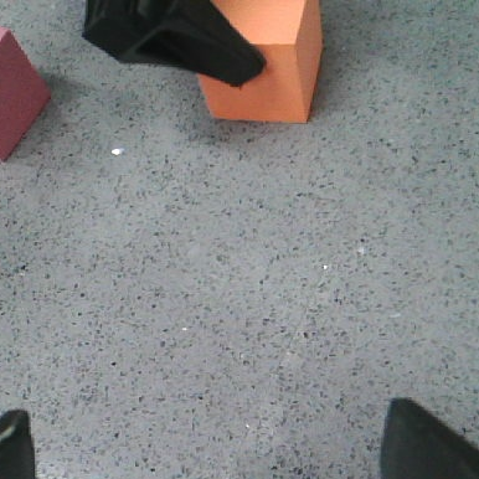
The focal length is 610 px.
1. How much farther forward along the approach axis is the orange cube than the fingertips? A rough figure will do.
Still 25 cm.
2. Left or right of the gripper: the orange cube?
Going by the photo, right.
